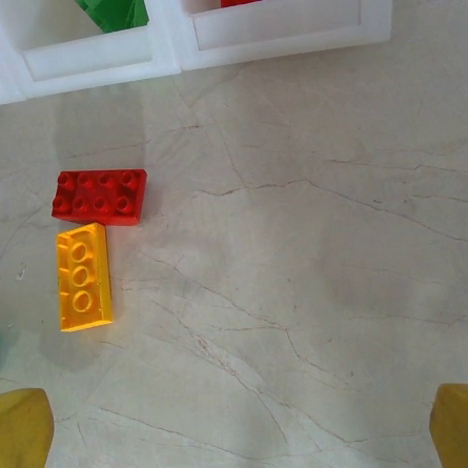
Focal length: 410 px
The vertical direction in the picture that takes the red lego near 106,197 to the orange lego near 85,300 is down.
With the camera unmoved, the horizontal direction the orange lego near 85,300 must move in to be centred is right.
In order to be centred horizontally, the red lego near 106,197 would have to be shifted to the right.
